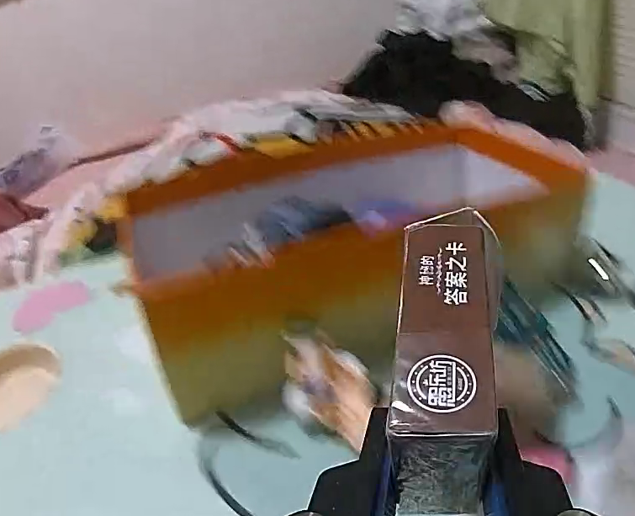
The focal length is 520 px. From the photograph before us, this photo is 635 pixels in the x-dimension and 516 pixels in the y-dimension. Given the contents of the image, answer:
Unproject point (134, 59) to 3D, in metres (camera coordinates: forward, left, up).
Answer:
(1.306, 0.526, 0.542)

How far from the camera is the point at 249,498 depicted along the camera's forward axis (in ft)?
0.580

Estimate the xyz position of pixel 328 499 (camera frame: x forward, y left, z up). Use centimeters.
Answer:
(8.4, -0.1, -4.2)

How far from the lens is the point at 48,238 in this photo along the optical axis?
83.6cm

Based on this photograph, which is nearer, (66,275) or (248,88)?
(66,275)

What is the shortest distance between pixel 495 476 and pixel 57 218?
0.968 m

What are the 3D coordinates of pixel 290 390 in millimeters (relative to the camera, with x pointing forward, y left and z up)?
(213, 12, -55)

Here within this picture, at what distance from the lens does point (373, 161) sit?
34.0 cm

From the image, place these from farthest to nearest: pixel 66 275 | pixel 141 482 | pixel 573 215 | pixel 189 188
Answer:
pixel 66 275 → pixel 189 188 → pixel 573 215 → pixel 141 482

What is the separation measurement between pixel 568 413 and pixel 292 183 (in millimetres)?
210

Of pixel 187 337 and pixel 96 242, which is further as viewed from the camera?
pixel 96 242

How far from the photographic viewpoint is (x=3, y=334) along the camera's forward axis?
0.943 feet

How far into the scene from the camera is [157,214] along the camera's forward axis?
0.294m

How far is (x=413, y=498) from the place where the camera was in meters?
0.101

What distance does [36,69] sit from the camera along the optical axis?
1225 mm

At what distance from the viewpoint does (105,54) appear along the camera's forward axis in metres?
1.275

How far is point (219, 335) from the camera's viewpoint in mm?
201

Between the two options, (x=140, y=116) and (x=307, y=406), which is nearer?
(x=307, y=406)

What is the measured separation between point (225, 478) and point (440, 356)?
0.130 meters

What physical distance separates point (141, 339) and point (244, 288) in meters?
0.106

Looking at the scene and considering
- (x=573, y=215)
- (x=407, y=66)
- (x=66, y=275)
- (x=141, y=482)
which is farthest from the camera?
(x=407, y=66)

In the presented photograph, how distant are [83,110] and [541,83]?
1238 millimetres

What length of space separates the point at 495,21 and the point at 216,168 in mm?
1188
